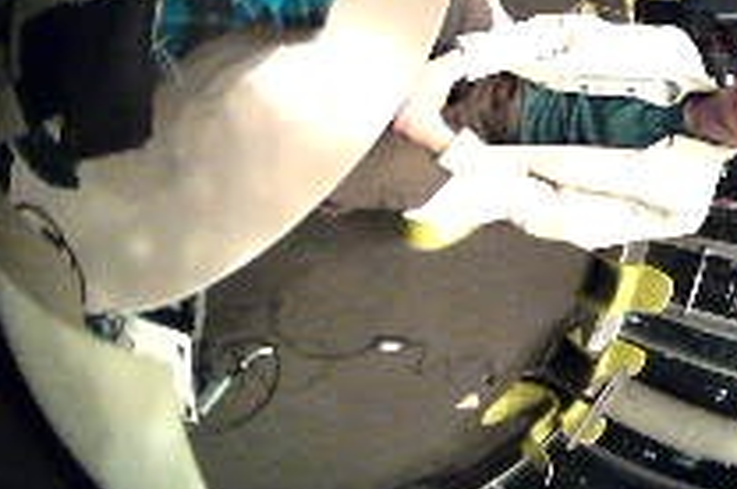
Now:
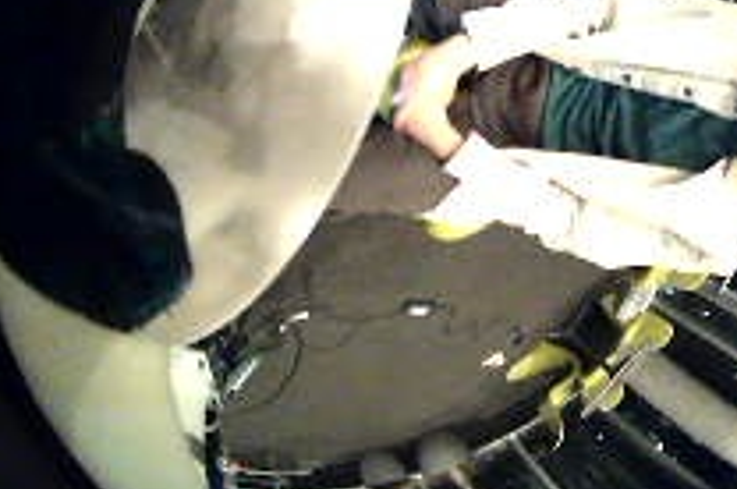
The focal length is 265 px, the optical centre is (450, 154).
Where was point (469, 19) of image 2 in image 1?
[462, 38]
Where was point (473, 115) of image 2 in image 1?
[460, 121]
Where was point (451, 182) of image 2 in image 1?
[444, 175]
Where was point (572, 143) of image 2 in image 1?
[544, 139]
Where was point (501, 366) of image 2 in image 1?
[476, 409]
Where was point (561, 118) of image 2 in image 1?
[533, 122]
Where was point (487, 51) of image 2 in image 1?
[475, 64]
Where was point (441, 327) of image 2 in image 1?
[412, 366]
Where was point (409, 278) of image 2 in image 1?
[380, 311]
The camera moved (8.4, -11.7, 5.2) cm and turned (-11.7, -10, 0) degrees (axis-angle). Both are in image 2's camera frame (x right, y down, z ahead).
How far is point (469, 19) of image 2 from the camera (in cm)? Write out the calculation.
Match in image 1: (462, 38)
Lens distortion: too large to triangulate
Estimated depth ≈ 39.1 cm
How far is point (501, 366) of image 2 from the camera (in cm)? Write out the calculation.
Match in image 1: (476, 409)
Lens distortion: too large to triangulate
Estimated depth ≈ 181.5 cm
